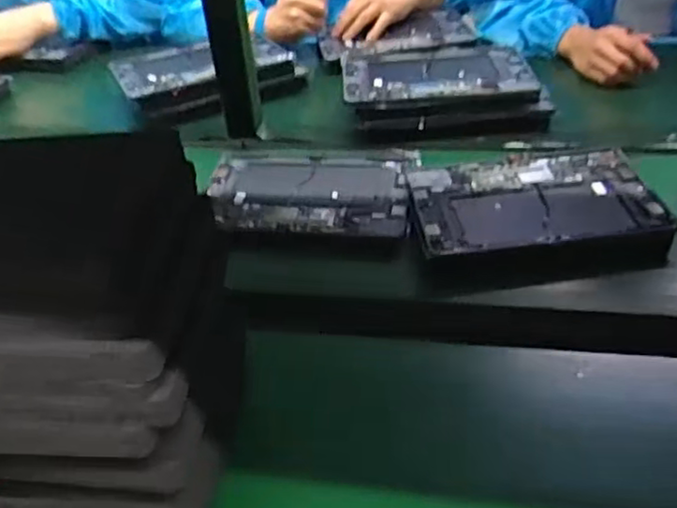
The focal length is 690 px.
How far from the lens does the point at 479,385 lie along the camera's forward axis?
697mm

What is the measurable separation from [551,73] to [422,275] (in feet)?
1.759

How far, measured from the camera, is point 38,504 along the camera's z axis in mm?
469

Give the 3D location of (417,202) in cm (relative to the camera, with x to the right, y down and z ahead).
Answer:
(8.7, -5.7, 77.0)

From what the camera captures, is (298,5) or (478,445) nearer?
(478,445)

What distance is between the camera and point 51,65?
1197 mm

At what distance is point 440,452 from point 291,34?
0.732m

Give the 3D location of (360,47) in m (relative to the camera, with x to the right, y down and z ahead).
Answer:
(0.037, -0.339, 1.133)

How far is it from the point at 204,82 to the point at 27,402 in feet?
2.351

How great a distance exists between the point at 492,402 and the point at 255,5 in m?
0.843

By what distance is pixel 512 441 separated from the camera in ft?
2.138

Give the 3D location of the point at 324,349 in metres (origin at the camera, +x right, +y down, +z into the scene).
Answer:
(-0.017, 0.116, 0.844)

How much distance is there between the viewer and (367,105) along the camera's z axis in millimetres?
894

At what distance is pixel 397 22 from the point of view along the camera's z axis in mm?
1178

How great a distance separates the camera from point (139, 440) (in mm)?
372

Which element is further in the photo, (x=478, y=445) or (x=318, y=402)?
(x=318, y=402)

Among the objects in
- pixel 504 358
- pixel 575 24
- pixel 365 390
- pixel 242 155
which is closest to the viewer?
pixel 504 358

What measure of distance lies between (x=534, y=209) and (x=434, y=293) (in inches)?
5.44

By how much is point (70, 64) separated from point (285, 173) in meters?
0.576

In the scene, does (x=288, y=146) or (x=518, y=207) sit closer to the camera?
(x=518, y=207)

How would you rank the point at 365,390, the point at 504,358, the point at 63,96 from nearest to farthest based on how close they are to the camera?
the point at 504,358, the point at 365,390, the point at 63,96

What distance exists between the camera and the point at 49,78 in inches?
46.64

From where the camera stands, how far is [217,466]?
1.615 feet
